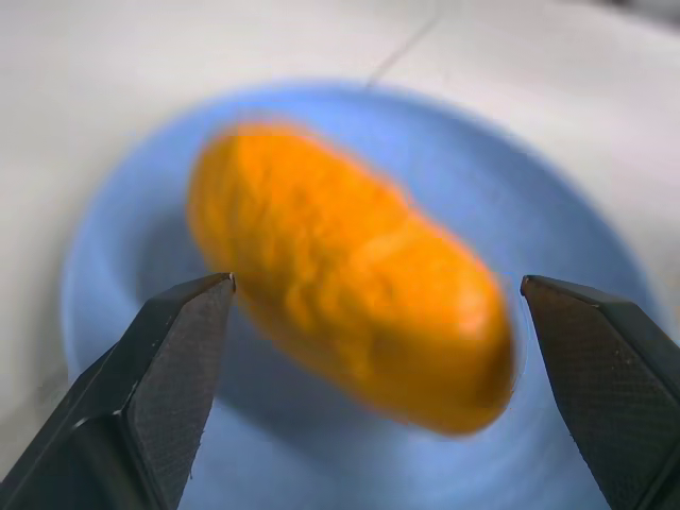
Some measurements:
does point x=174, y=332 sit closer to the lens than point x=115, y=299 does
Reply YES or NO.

YES

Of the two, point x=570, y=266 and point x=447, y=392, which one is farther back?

point x=570, y=266

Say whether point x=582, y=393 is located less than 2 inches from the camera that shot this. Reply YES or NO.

NO

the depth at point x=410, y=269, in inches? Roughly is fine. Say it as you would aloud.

four inches

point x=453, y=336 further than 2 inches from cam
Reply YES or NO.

YES

